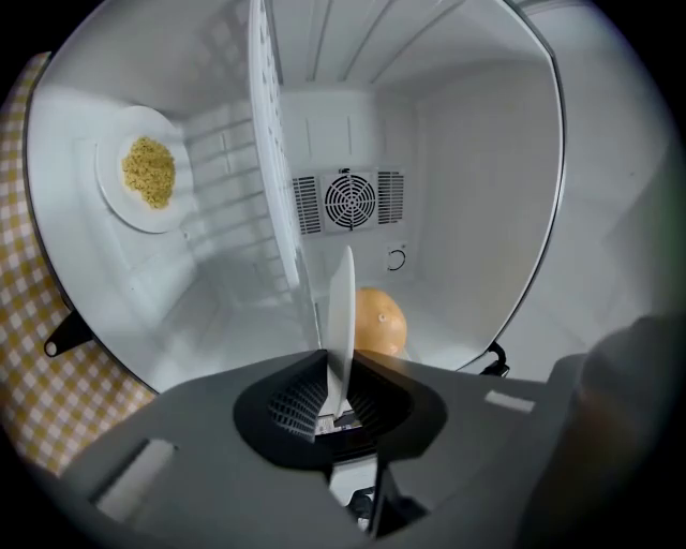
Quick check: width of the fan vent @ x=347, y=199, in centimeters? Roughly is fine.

Roughly 8 cm

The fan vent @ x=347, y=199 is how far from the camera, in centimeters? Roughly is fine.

Roughly 23 cm

